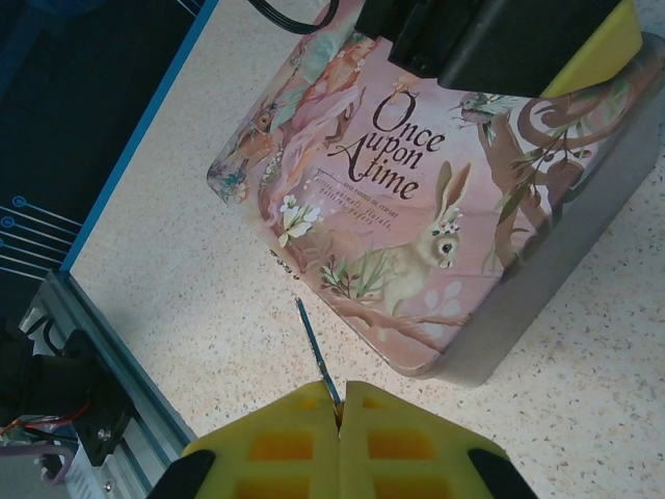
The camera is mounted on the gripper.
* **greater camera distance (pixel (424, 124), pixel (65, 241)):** Pixel (65, 241).
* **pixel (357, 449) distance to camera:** 2.5 inches.
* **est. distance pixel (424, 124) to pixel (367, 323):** 4.4 inches.
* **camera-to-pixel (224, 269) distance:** 16.3 inches.
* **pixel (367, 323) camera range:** 7.7 inches.
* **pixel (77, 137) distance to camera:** 26.4 inches.
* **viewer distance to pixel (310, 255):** 9.2 inches.
